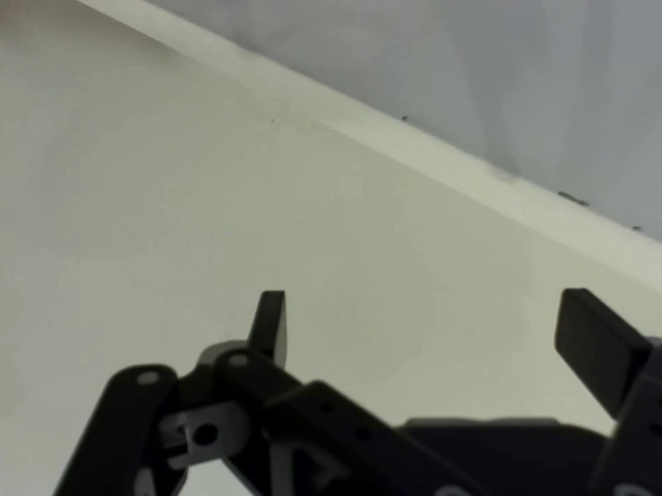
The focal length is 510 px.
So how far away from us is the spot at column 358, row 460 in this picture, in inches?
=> The camera is 3 inches from the spot at column 358, row 460.
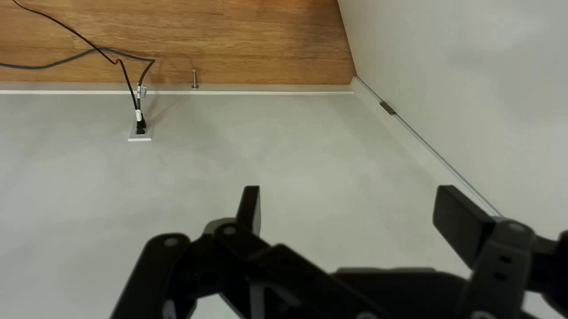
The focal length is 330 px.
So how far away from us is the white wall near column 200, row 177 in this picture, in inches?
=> The camera is 35 inches from the white wall near column 200, row 177.
